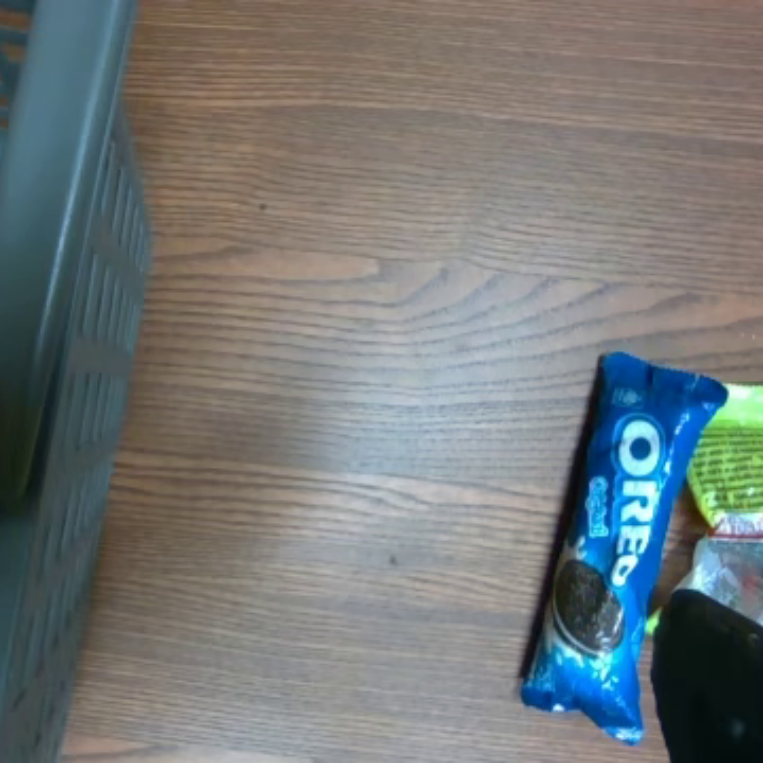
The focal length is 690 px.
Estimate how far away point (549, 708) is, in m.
0.373
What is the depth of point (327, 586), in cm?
38.8
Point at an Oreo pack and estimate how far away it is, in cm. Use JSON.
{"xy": [658, 401], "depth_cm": 36.4}
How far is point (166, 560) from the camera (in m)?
0.385
